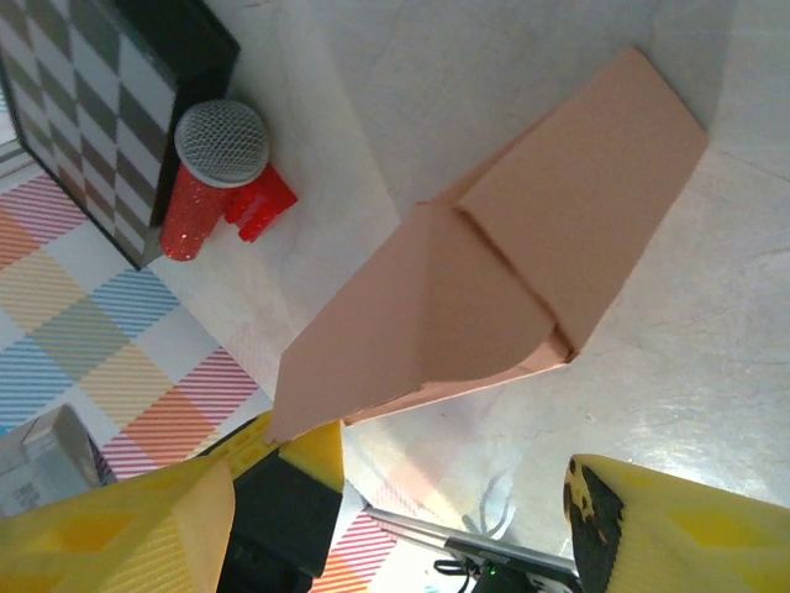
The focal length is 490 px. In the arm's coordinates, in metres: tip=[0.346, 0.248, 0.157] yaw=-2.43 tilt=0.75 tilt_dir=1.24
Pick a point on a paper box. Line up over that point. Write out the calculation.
Paper box: pixel (489, 289)
Where the gripper would land: (648, 164)
Error right in the picture ≈ -0.003 m
Error up in the picture ≈ 0.024 m (measured in the arm's xy plane; from this camera angle, the point appears below the landing spot)
Picture right, in the arm's axes = (cos(yaw), sin(yaw)) = (cos(-2.43), sin(-2.43)) = (-0.757, -0.653)
Picture up, in the arm's axes = (-sin(yaw), cos(yaw)) = (0.653, -0.757)
Move = error right * picture right + error up * picture up = -0.003 * (-0.757, -0.653) + 0.024 * (0.653, -0.757) = (0.018, -0.016) m
Goal = tip + move = (0.346, 0.248) + (0.018, -0.016) = (0.364, 0.232) m
Length of the move = sqrt(0.018^2 + (-0.016)^2) = 0.024 m
Lined up before the move (within 0.02 m)? 0.024 >= 0.02, so no
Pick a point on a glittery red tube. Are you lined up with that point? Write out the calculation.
Glittery red tube: pixel (195, 209)
Where the gripper would land: (648, 164)
Error right in the picture ≈ -0.259 m
Error up in the picture ≈ -0.108 m
Picture right, in the arm's axes = (cos(yaw), sin(yaw)) = (cos(-2.43), sin(-2.43)) = (-0.757, -0.653)
Picture up, in the arm's axes = (-sin(yaw), cos(yaw)) = (0.653, -0.757)
Move = error right * picture right + error up * picture up = -0.259 * (-0.757, -0.653) + (-0.108) * (0.653, -0.757) = (0.126, 0.251) m
Goal = tip + move = (0.346, 0.248) + (0.126, 0.251) = (0.472, 0.499) m
Length of the move = sqrt(0.126^2 + 0.251^2) = 0.281 m
Lined up (within 0.02 m)? 0.281 >= 0.02, so no
